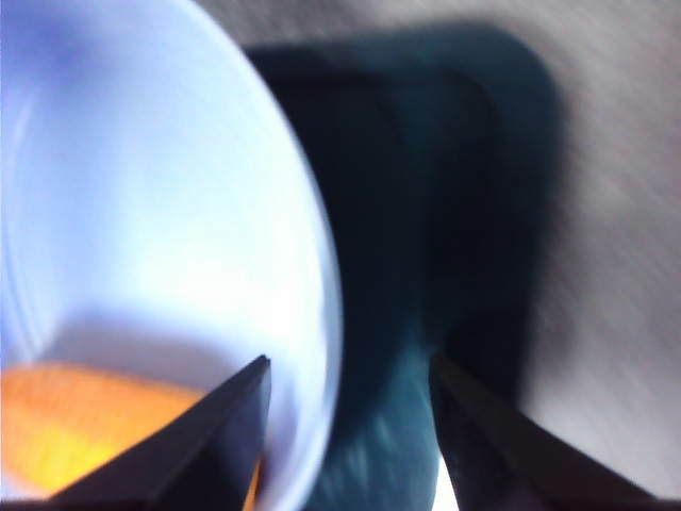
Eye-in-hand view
A straight line from the surface at 516,448 to the surface at 170,96 would be 141 millimeters long.
The surface at 658,328 has a depth from the camera of 108 millimeters.
The surface at 170,96 has a depth from the camera of 156 millimeters.
Measured from the camera, the surface at 376,89 is 128 millimeters away.
Between the surface at 516,448 and the surface at 472,34, the lens is nearest to the surface at 516,448.
